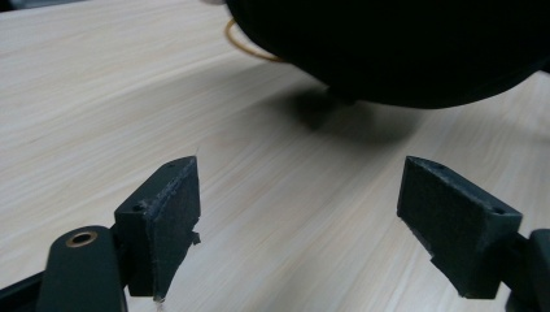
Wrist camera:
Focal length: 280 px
point (109, 22) z distance from camera	37 centimetres
viewer distance to point (479, 234)	7 centimetres
point (433, 53)/point (536, 219) farther from lens	point (536, 219)
